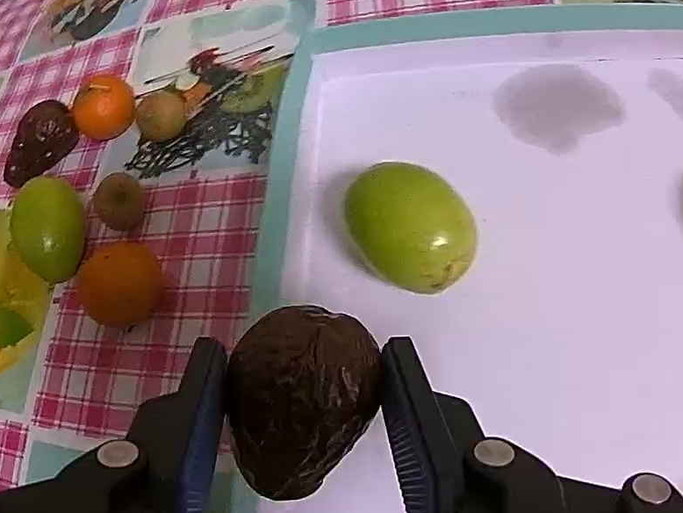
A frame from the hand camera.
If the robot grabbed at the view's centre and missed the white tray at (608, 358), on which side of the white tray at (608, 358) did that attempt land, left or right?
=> left
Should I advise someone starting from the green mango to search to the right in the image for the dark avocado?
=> no
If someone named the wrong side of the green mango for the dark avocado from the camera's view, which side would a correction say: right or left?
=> left
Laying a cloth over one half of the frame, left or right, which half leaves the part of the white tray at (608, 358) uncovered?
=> left
